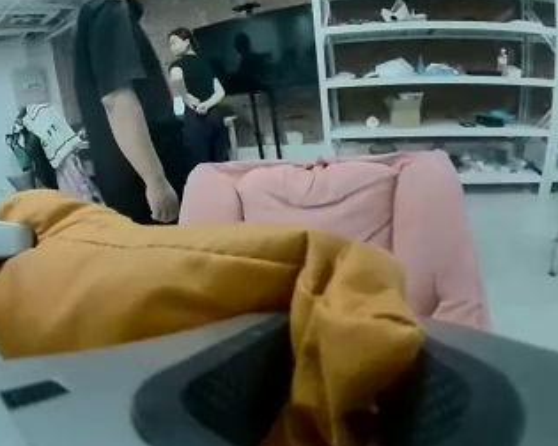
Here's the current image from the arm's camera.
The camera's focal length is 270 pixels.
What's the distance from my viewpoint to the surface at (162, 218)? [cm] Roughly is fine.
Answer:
Approx. 74 cm.
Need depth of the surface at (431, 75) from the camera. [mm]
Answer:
Approx. 1594 mm.
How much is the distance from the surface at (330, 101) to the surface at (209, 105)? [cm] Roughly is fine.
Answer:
Approx. 118 cm.
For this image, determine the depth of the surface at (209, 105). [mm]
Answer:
Approx. 1994 mm.
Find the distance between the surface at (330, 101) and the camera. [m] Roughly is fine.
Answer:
Approx. 2.43 m.
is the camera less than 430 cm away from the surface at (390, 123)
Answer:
Yes.
